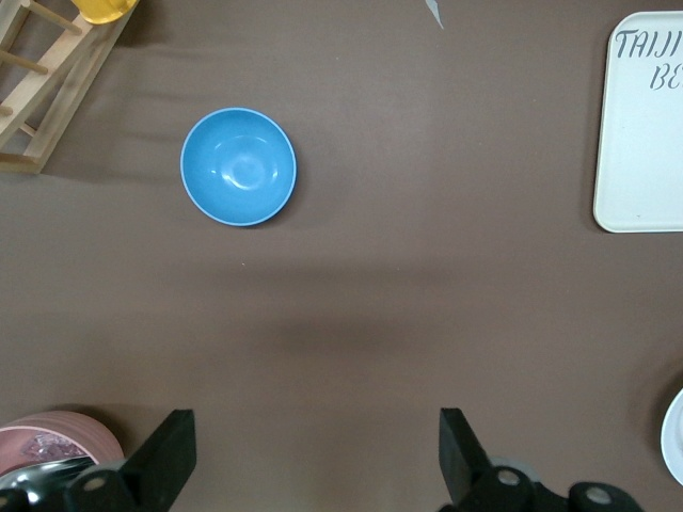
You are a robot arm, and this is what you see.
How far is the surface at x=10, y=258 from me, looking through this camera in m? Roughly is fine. around 0.55 m
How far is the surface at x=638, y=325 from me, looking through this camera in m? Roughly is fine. around 0.57 m
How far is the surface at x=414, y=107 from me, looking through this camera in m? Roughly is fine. around 0.52 m
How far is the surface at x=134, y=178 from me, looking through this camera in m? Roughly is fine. around 0.53 m
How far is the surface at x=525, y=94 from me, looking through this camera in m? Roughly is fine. around 0.52 m
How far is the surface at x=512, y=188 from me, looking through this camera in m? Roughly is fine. around 0.54 m
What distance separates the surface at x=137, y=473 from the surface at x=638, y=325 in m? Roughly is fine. around 0.66 m
